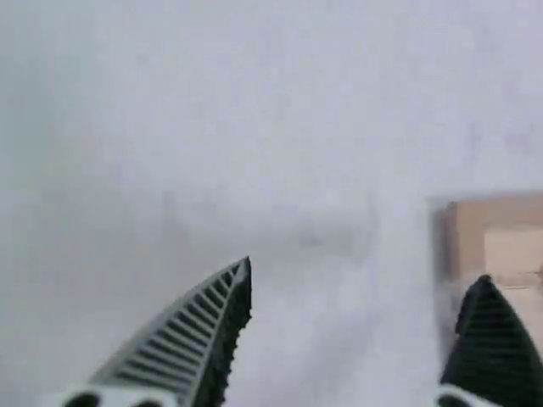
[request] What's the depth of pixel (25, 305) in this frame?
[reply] 16.9 centimeters
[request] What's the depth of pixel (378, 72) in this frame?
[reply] 16.2 centimeters
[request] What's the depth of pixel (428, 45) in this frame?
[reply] 16.1 centimeters
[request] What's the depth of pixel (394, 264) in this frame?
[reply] 15.9 centimeters
